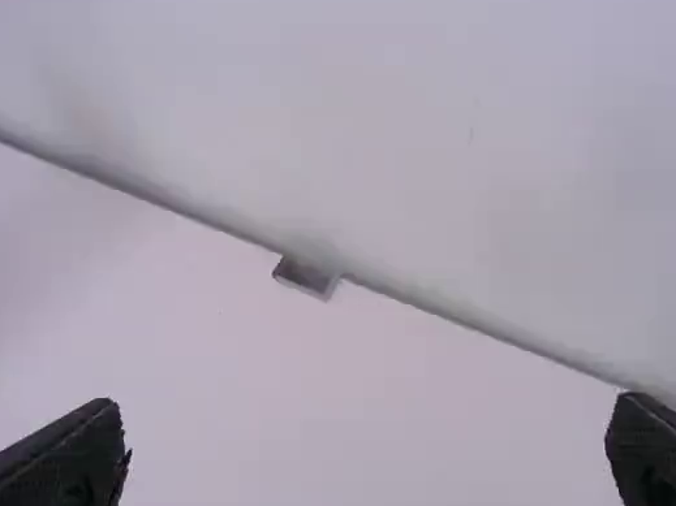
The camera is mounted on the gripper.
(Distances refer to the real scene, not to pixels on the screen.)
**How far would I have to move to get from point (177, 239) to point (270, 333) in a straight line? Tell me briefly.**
The distance is about 15.2 centimetres.

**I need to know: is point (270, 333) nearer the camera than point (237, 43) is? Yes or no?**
no

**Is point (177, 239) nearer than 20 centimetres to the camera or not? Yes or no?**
no

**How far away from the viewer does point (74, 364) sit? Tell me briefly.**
That's 45.6 centimetres.

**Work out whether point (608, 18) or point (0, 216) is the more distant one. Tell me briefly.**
Point (0, 216), by depth.

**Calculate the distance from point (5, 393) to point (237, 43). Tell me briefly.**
Just about 34.6 centimetres.

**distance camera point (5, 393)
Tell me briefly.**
Somewhere near 43.9 centimetres.

